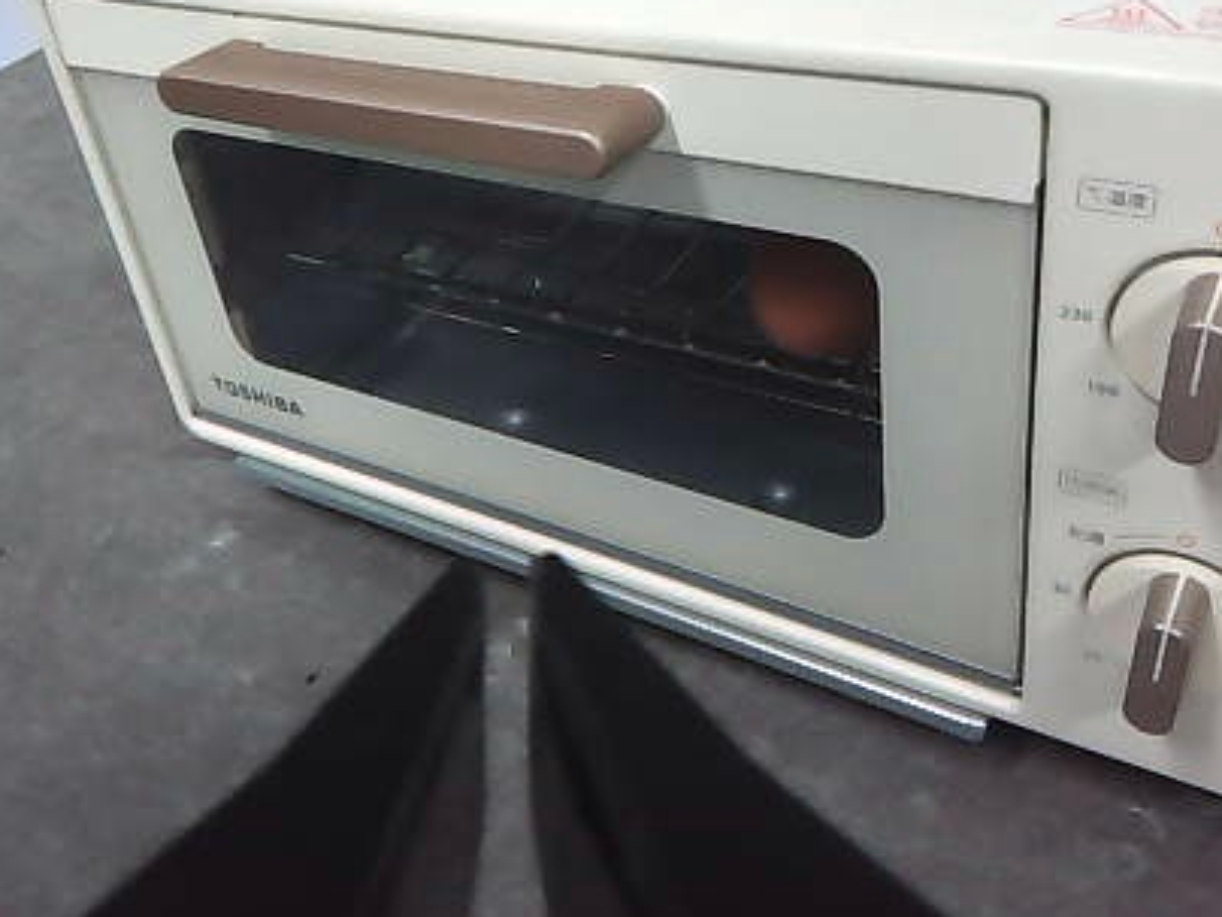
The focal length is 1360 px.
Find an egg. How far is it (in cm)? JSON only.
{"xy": [815, 292], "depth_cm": 31.1}
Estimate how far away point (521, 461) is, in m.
0.412
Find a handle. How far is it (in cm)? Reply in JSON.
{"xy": [573, 131], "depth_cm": 28.7}
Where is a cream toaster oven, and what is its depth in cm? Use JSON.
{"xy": [854, 213], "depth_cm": 29.0}
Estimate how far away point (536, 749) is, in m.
0.112
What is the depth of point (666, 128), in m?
0.304
